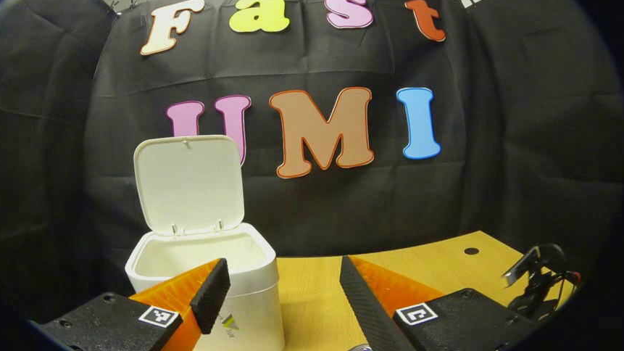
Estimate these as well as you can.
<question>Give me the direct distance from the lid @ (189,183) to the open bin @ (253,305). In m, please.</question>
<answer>0.247 m</answer>
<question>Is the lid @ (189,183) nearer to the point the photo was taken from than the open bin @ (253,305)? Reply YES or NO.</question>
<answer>NO</answer>
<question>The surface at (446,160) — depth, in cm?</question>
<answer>72.0 cm</answer>
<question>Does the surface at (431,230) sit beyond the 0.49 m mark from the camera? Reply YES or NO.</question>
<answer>YES</answer>
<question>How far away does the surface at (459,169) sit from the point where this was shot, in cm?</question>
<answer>72.4 cm</answer>
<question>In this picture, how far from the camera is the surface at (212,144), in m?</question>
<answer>0.354 m</answer>
